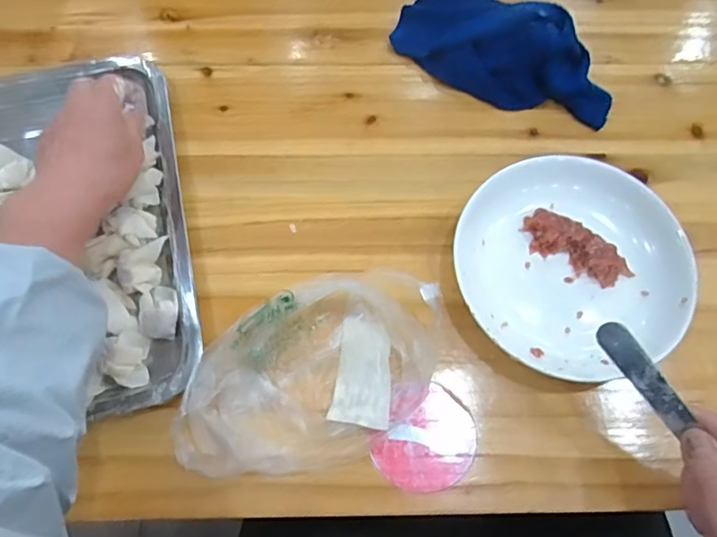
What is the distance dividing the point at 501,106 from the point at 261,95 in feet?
0.706

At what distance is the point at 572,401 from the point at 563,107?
0.838 feet

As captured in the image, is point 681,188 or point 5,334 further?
point 681,188

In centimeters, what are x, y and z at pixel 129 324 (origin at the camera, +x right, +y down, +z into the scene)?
(-16.8, 4.1, 41.1)

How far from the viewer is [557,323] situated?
1.405 feet

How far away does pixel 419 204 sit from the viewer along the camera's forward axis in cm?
46.7

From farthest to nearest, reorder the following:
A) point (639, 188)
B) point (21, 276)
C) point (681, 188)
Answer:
1. point (681, 188)
2. point (639, 188)
3. point (21, 276)

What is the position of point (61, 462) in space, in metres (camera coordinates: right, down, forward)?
(-0.153, 0.100, 0.289)

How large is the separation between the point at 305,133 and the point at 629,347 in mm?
306

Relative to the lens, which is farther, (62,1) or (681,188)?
(62,1)

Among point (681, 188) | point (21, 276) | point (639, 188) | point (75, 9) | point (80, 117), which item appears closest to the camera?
point (21, 276)

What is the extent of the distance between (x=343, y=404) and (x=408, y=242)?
139mm

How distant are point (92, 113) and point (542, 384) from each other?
0.375m

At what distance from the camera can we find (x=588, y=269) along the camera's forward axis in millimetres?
435

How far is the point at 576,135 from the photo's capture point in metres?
0.501

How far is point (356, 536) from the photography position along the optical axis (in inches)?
18.45

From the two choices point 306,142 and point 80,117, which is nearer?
point 80,117

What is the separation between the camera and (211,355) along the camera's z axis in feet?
1.290

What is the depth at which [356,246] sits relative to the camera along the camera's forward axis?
45.3 centimetres

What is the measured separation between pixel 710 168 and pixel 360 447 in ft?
1.240

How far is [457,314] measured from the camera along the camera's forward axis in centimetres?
43.4

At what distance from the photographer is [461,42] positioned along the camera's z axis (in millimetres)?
500

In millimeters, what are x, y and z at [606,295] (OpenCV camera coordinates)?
(192, 21, 436)
